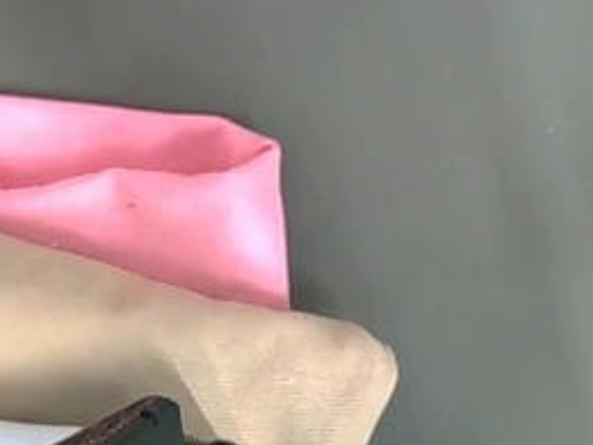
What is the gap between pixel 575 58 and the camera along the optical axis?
25.1cm

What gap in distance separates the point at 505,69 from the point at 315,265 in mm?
84

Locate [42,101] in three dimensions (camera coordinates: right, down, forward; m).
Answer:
(-0.067, -0.032, 0.254)

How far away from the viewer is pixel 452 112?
10.19 inches

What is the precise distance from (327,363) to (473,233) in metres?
0.07

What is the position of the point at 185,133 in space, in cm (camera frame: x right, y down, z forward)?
(-3.0, -2.4, 25.6)

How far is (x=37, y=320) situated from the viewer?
230 mm

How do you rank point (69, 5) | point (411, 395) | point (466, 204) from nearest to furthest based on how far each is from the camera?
point (69, 5) < point (466, 204) < point (411, 395)

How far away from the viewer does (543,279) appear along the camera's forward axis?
0.29 m

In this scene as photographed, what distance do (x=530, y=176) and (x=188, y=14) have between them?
0.358 feet

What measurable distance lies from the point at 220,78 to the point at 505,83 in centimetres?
8.0

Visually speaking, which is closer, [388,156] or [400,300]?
[388,156]

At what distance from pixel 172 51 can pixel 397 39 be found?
61 millimetres

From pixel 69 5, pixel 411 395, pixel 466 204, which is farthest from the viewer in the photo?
pixel 411 395

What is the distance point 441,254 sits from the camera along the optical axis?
11.06 inches

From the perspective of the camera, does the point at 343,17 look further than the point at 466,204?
No

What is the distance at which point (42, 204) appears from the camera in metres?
0.25

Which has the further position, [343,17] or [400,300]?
[400,300]

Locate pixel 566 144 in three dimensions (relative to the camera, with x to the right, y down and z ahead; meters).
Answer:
(0.082, -0.024, 0.263)

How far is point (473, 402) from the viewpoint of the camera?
0.31 meters

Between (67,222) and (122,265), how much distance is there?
0.02 metres

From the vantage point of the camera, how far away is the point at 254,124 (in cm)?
26.1

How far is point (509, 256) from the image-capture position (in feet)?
0.92
